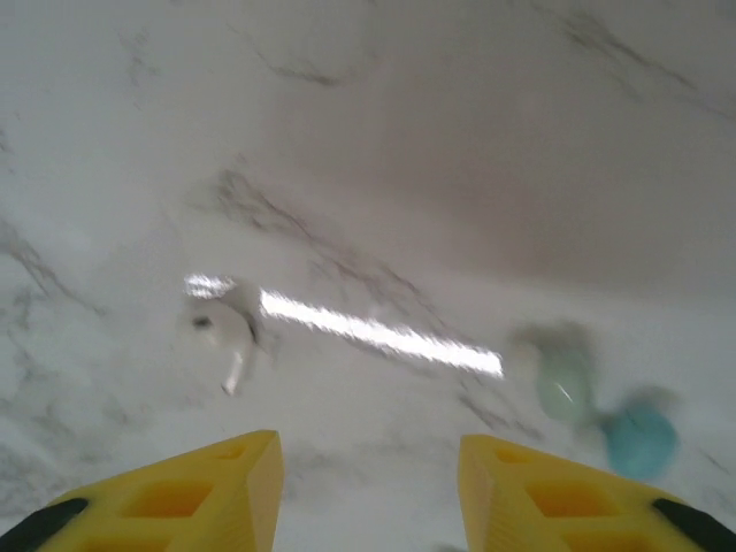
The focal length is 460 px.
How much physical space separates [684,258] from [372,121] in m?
0.088

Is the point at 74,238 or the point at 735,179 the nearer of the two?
the point at 735,179

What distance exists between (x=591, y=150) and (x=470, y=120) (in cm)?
3.0

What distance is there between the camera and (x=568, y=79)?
10.5 cm

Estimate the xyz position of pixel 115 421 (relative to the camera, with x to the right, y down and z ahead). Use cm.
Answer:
(-9.6, 5.4, 17.1)

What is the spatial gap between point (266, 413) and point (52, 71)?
0.121 m

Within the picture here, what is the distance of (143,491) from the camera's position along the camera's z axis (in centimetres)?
6.8

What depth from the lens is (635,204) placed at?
0.370 ft

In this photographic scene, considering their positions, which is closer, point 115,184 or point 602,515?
point 602,515

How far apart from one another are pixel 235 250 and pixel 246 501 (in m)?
0.082

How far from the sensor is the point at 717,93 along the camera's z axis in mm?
101

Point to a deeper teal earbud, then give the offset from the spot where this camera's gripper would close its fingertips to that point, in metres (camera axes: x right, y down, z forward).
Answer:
(641,439), offset (0.076, 0.009, 0.033)

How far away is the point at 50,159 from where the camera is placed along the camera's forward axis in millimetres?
135

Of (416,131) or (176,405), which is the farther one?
(176,405)

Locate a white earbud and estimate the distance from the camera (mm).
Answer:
(224, 331), 139 mm

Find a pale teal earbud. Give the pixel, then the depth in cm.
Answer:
[564,377], 12.6 cm

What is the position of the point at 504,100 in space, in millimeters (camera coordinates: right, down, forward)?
(33, -43, 109)

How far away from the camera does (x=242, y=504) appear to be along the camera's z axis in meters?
0.068

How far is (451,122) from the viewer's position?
0.113 metres

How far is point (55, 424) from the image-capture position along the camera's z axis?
17.7 centimetres
